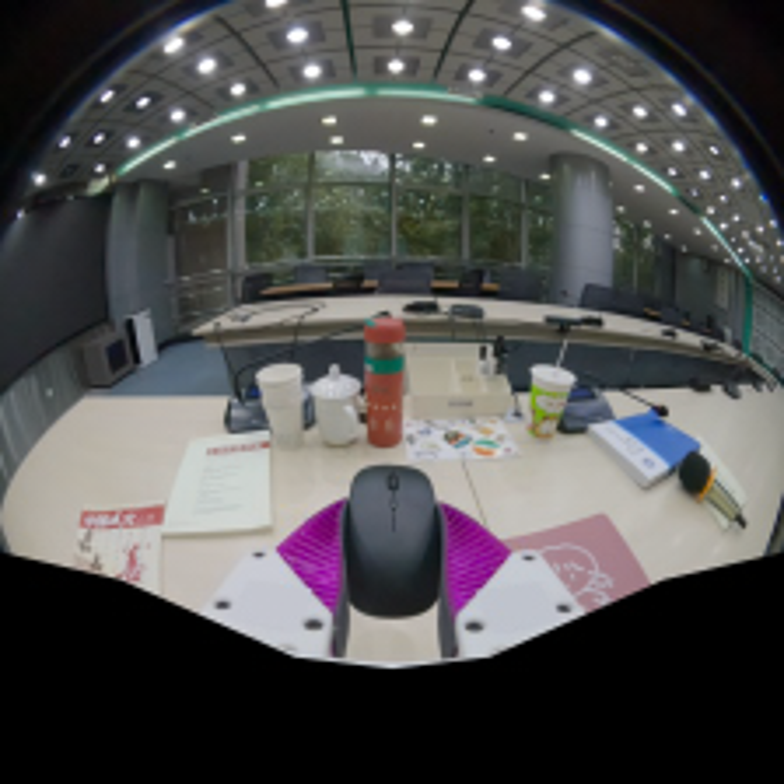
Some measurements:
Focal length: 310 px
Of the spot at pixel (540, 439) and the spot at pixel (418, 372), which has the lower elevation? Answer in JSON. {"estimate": "spot at pixel (540, 439)"}
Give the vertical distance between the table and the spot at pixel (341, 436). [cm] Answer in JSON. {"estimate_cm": 2.6}
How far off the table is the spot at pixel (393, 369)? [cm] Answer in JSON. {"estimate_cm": 14.6}
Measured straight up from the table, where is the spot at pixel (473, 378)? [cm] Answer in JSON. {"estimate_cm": 6.8}
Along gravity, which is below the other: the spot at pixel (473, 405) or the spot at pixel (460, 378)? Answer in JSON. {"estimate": "spot at pixel (473, 405)"}
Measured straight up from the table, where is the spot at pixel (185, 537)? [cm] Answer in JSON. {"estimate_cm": 0.0}
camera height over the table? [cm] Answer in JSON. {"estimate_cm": 32.5}
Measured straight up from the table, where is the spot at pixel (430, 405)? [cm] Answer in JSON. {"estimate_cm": 2.9}
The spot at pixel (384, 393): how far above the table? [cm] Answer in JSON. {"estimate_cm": 10.6}
